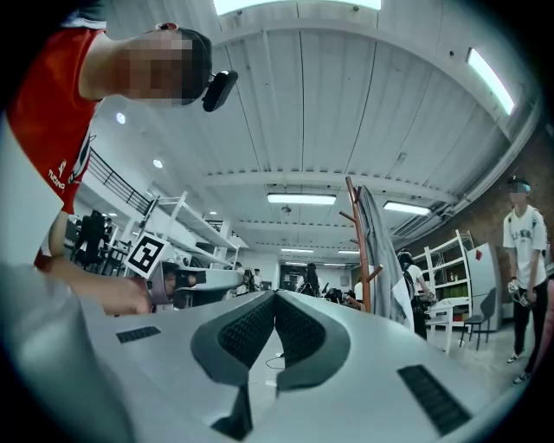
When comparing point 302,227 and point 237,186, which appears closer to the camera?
point 237,186

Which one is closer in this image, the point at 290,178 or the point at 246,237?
the point at 290,178

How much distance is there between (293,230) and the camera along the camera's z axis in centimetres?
389.3

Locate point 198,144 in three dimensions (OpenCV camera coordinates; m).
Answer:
(-1.262, -1.223, 1.737)

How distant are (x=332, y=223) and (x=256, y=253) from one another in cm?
311.7

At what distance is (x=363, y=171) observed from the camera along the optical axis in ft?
6.111

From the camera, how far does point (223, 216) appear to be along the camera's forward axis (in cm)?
339.0

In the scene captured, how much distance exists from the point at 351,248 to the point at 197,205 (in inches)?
226.98

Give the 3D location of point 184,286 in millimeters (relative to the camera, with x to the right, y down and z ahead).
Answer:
(-144, 102, 166)

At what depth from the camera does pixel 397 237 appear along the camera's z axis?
3.393 metres

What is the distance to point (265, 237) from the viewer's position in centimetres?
476.0

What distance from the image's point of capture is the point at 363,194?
63.9 cm

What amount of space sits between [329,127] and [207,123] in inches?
64.24

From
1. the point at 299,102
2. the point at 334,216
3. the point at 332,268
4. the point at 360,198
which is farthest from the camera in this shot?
the point at 332,268

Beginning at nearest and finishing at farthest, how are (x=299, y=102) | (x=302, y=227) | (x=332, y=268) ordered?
(x=299, y=102), (x=302, y=227), (x=332, y=268)

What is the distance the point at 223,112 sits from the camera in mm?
1305

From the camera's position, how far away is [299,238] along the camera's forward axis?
14.808 feet

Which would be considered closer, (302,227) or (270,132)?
(270,132)

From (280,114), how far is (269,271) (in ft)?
15.525

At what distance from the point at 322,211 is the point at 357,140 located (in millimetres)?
1798

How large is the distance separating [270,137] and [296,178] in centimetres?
75.4

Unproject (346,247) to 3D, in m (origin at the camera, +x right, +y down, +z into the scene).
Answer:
(2.796, 1.047, 4.888)

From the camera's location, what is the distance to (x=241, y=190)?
8.605 feet
